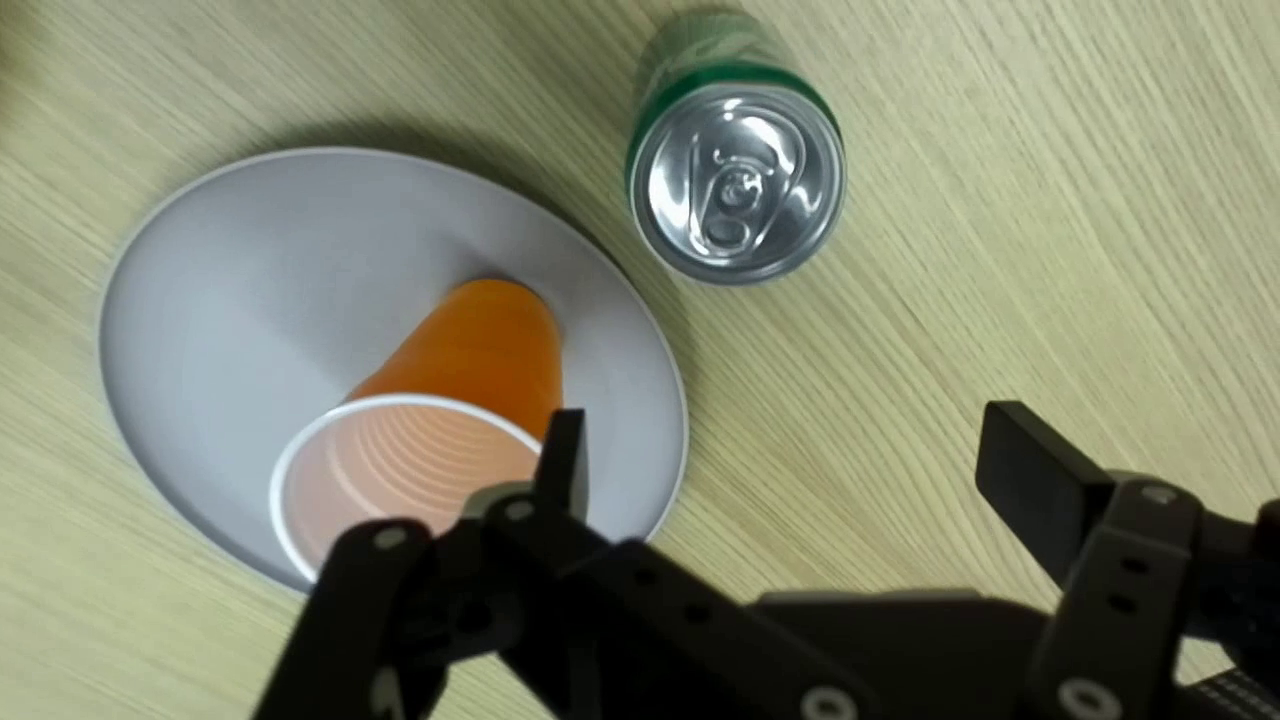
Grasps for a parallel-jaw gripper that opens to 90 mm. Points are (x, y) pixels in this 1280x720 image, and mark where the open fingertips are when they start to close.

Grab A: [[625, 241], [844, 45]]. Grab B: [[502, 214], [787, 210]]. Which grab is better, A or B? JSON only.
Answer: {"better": "A", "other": "finger_hits_object"}

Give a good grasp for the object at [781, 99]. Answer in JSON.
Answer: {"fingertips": [[599, 192], [865, 112]]}

